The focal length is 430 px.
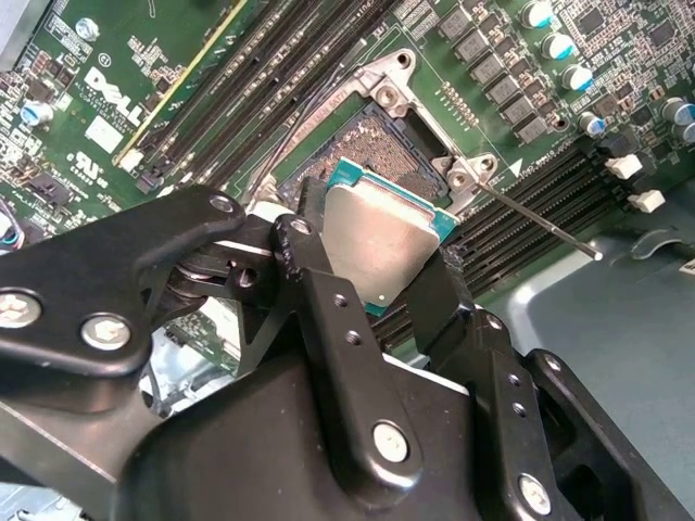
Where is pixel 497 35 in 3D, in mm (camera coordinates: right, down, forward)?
(56, -83, 158)

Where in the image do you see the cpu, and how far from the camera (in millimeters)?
(383,240), 141 millimeters

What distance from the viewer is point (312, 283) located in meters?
0.088

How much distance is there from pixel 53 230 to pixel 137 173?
0.204 ft

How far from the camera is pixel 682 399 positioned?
5.28 inches

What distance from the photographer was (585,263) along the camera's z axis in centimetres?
20.2

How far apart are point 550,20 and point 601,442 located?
13.6 centimetres

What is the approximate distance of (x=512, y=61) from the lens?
16.2 cm

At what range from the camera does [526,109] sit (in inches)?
6.48

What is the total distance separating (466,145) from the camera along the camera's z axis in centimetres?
18.1

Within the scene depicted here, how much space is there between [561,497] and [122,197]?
20.8 centimetres

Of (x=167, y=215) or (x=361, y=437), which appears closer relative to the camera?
(x=361, y=437)

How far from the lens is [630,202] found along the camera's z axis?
176 millimetres

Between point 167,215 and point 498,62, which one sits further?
point 498,62

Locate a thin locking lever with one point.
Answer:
(539, 224)

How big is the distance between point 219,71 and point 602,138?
6.18 inches

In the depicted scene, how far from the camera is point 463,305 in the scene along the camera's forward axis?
0.392 feet

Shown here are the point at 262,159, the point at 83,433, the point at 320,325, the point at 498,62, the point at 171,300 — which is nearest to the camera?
the point at 83,433

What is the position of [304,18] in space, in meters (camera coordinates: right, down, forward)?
(-0.015, -0.089, 0.158)
